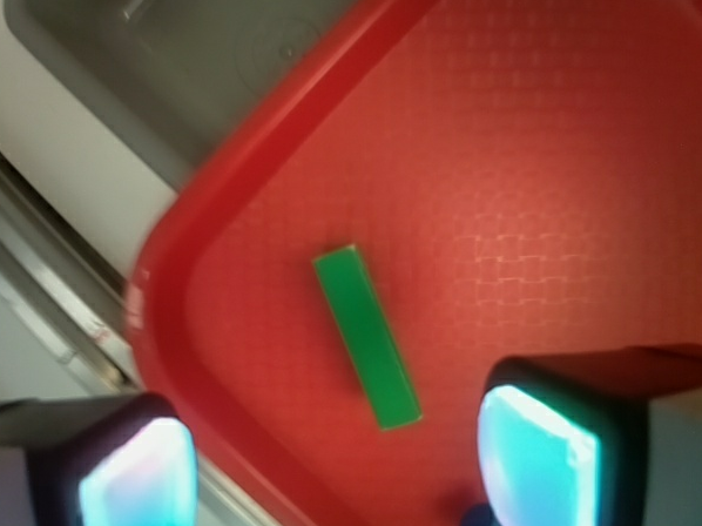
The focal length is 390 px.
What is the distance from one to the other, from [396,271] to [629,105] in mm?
120

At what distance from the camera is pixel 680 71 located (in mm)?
152

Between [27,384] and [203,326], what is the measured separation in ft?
0.296

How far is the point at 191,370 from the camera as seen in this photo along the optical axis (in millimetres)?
159

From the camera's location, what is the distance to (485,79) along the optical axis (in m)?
0.155

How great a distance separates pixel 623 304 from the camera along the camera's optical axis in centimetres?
15.8

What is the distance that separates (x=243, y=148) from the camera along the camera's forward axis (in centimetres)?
14.4

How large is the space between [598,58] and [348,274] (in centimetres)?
13.7

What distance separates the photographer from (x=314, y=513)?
0.506 feet

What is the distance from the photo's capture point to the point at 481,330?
160 millimetres

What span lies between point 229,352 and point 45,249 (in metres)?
0.098

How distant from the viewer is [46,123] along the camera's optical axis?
17.4 cm

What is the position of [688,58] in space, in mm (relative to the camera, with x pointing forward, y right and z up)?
(152, 147, 89)

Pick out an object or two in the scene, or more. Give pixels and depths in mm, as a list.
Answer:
- green block [366, 337]: 138 mm

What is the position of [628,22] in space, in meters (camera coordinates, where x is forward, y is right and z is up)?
(0.152, 0.118, 0.102)
